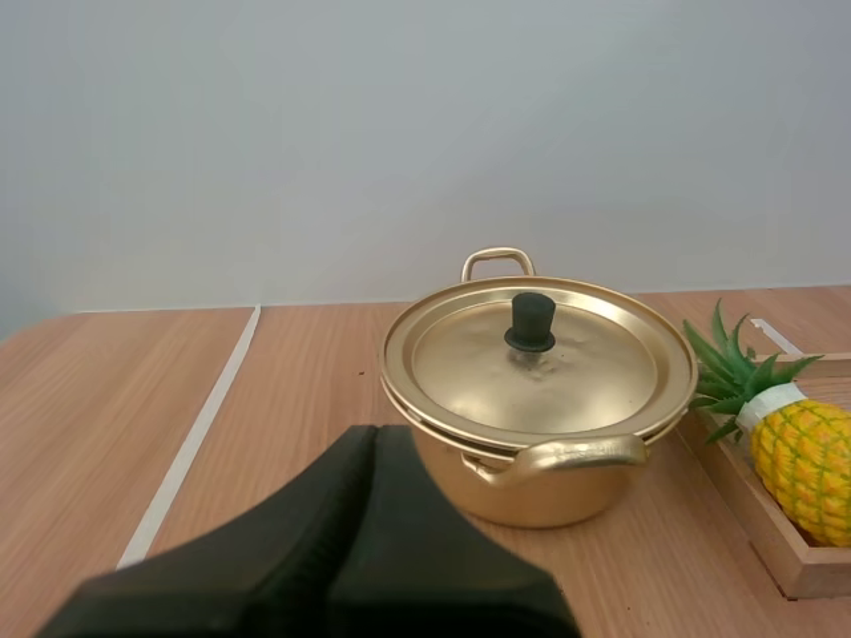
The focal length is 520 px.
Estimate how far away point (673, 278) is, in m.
0.50
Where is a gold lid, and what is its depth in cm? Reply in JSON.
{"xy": [616, 372], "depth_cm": 26.6}
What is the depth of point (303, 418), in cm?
35.3
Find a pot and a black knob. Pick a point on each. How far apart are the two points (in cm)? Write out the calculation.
Pot: at (536, 386), depth ~ 25.7 cm
Black knob: at (533, 309), depth ~ 27.2 cm
Difference across the image ~ 3.9 cm
Depth difference = 27.2 - 25.7 = 1.5 cm
Straight-line distance = sqrt(difference across the image**2 + depth difference**2) = sqrt(3.9**2 + 1.5**2) = 4.2 cm
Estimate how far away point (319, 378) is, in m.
0.39
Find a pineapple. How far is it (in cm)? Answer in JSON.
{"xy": [799, 432], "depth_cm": 24.2}
